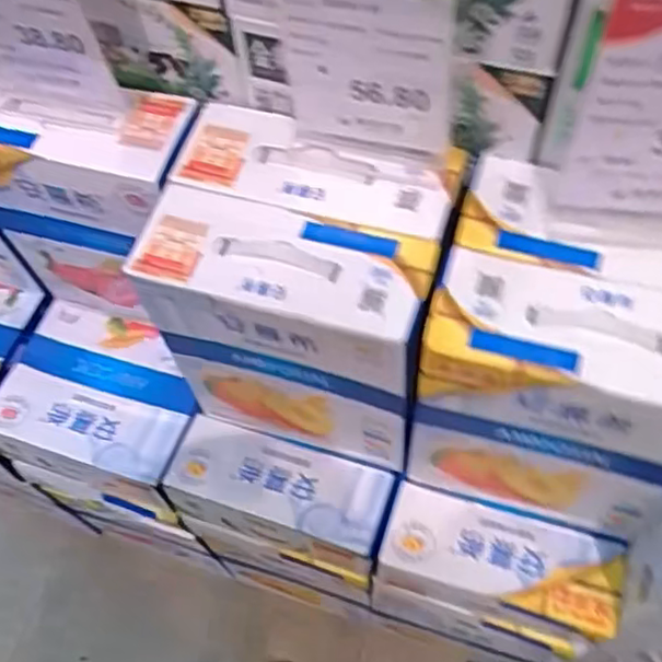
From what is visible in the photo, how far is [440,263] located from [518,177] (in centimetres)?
12.1

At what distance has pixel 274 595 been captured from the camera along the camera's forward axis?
1.31 m

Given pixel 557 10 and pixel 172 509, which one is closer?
pixel 557 10

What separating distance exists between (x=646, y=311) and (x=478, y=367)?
0.15 metres

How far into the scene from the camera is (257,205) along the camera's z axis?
70.3 cm

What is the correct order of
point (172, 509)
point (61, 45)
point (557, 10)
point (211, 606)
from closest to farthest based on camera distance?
point (557, 10), point (61, 45), point (172, 509), point (211, 606)

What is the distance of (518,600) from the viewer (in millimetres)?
794

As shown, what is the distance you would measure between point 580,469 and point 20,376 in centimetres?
74.7

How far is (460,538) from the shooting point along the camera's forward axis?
84.1 cm

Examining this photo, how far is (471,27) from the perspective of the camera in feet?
2.01

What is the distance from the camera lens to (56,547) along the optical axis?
4.508 feet

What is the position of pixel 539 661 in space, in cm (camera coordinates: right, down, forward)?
(32.1, 51.2, 107.3)

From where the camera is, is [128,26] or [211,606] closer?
[128,26]

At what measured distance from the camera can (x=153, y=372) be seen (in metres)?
0.99

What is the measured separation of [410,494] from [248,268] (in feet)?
1.21

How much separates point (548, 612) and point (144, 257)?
1.878ft

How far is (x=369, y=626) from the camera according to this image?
125.8 cm

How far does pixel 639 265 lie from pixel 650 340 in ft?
0.26

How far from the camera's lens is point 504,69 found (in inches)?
24.49

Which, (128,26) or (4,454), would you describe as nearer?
(128,26)

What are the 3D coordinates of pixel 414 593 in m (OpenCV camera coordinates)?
(0.106, 0.340, 0.903)

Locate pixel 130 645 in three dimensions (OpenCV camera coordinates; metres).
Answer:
(-0.371, 0.584, 1.282)

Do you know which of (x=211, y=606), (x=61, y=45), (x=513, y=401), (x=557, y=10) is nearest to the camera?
(x=557, y=10)
